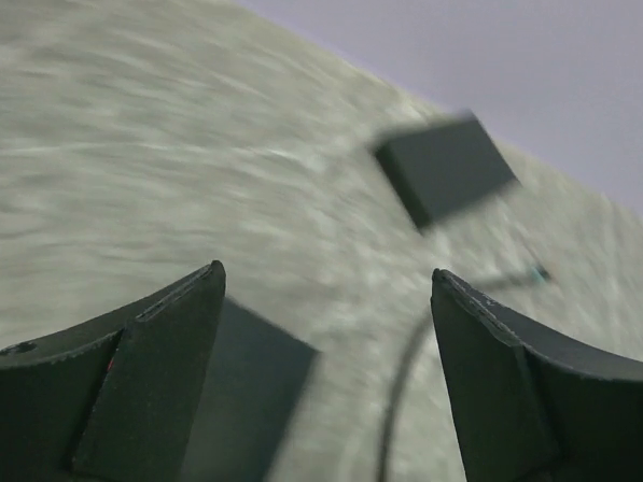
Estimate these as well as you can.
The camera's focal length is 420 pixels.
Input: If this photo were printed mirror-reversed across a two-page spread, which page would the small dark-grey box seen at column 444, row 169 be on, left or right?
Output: Left.
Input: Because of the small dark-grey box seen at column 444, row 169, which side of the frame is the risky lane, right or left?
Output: Right.
